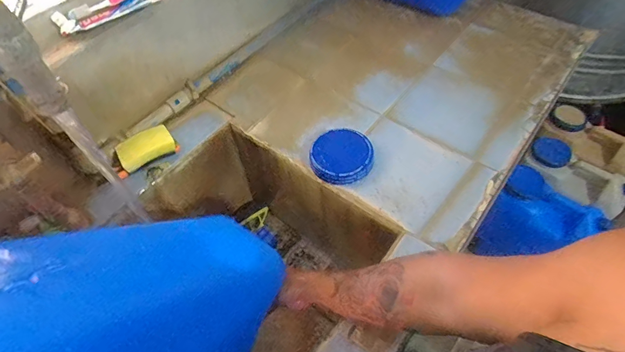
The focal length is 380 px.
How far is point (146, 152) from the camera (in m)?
0.737
